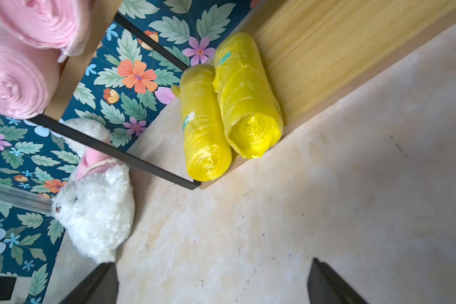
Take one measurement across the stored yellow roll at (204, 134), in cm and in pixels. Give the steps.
Physical size ~ 13.7 cm
Edge pixels: (192, 66), (212, 179)
Apparent size = sqrt((212 - 192)**2 + (179 - 66)**2) = 115 px
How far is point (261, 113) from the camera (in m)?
0.19
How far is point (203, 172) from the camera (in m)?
0.24
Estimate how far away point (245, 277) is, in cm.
19.6
